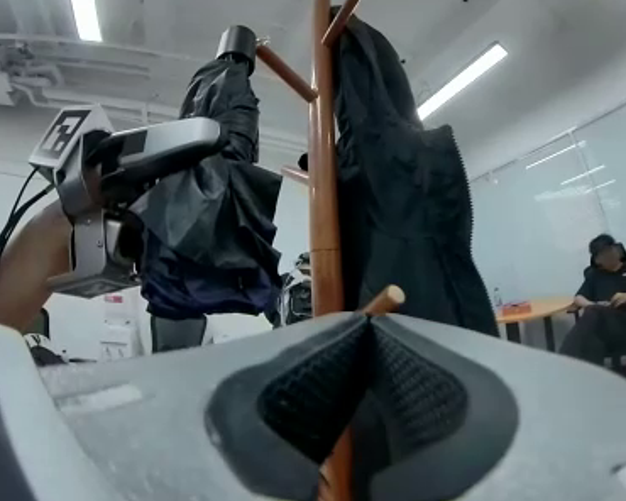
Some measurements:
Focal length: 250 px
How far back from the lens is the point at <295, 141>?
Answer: 281.0 centimeters
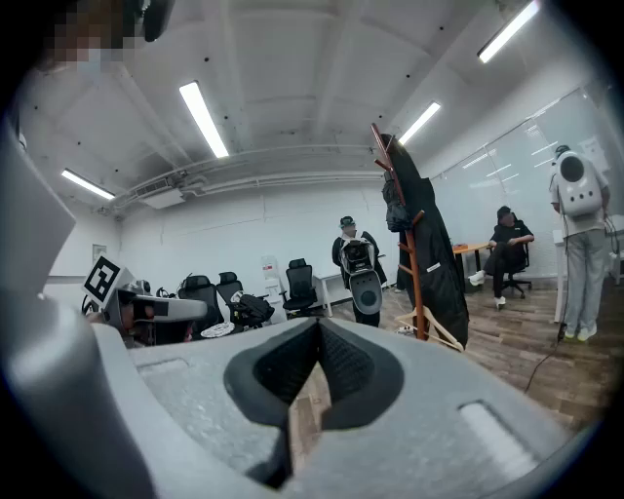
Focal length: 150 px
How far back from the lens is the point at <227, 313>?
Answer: 260.4 centimeters
